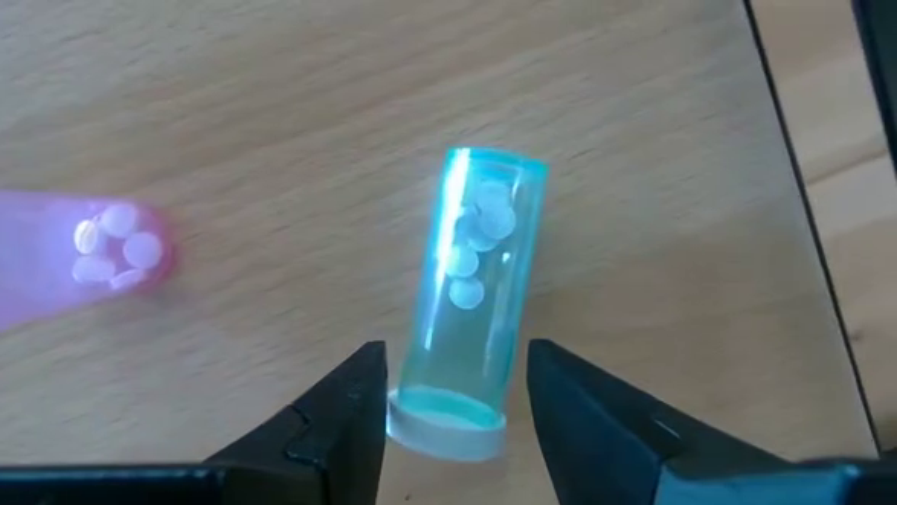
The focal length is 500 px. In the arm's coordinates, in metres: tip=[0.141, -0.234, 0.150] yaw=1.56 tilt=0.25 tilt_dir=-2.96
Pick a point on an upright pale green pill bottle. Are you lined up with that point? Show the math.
Upright pale green pill bottle: pixel (462, 305)
Where the gripper would land: (467, 359)
Error right in the image: about -0.001 m
Error up in the image: about 0.012 m
Image right, in the arm's axes = (cos(yaw), sin(yaw)) = (cos(1.56), sin(1.56)) = (0.011, 1.000)
Image up, in the arm's axes = (-sin(yaw), cos(yaw)) = (-1.000, 0.011)
Move = error right * image right + error up * image up = -0.001 * (0.011, 1.000) + 0.012 * (-1.000, 0.011) = (-0.012, -0.001) m
Goal = tip + move = (0.141, -0.234) + (-0.012, -0.001) = (0.129, -0.235) m
Distance to move = sqrt((-0.012)^2 + (-0.001)^2) = 0.012 m
Lined up (within 0.02 m)? 0.012 < 0.02, so yes
